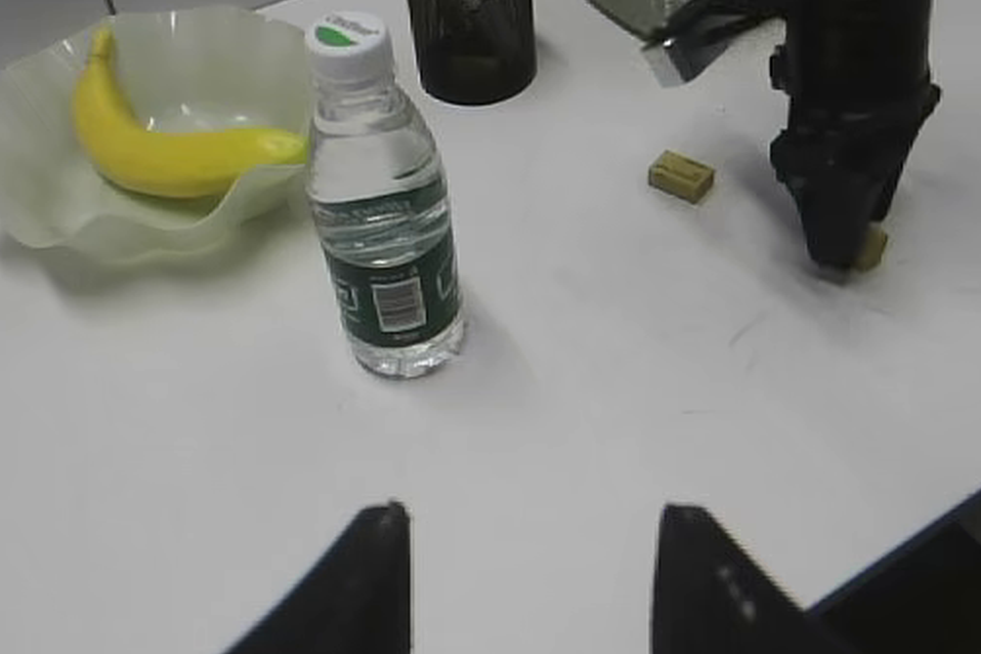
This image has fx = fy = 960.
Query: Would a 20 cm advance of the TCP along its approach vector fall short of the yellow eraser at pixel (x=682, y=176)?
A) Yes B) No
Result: A) Yes
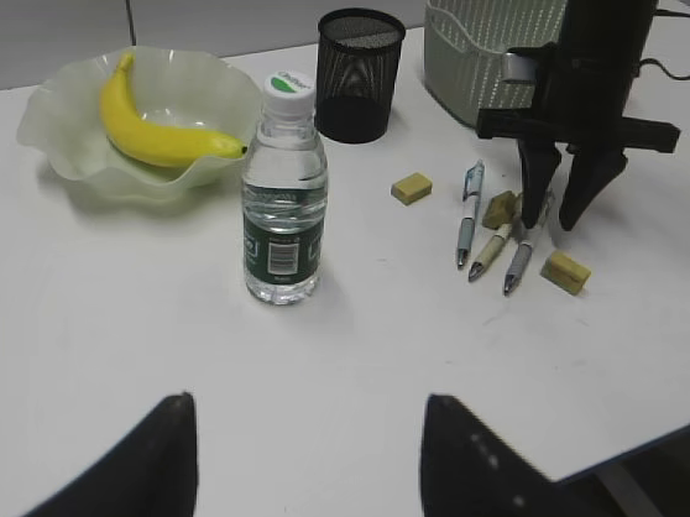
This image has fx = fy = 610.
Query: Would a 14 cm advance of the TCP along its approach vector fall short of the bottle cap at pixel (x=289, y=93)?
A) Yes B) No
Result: A) Yes
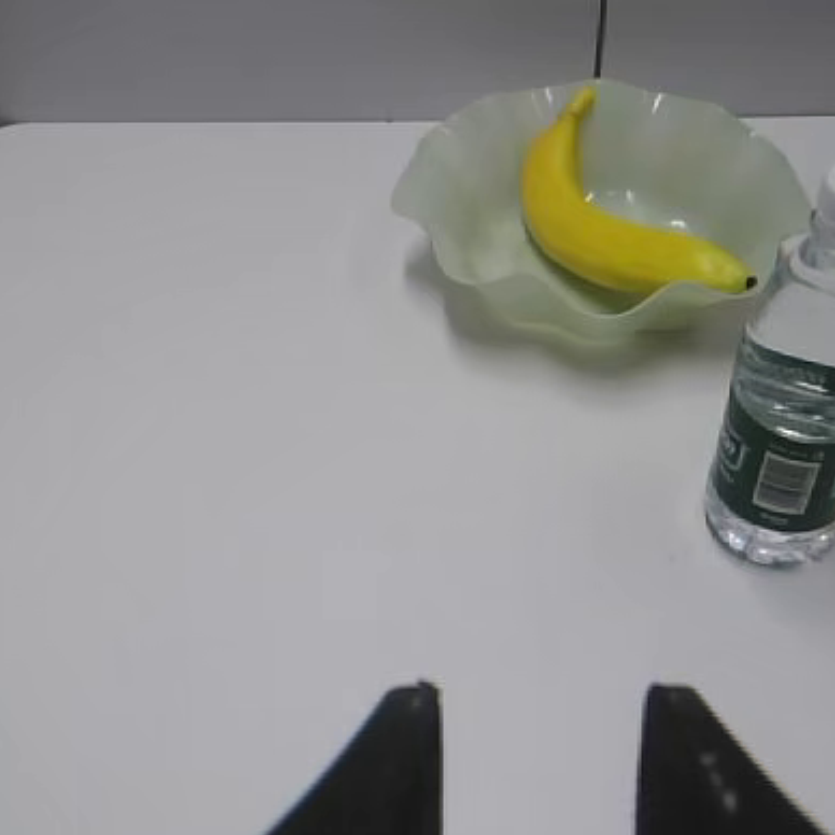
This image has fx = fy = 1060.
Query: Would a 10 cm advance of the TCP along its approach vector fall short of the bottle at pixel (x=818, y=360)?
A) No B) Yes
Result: B) Yes
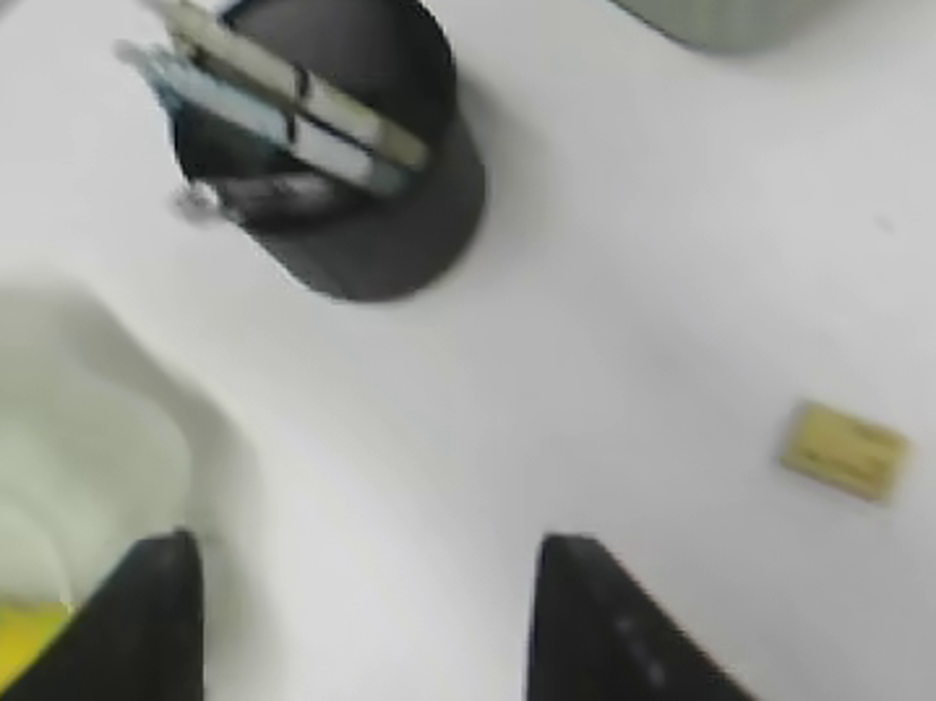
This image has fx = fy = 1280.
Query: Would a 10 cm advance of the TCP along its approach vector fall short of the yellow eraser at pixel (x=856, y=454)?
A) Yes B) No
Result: A) Yes
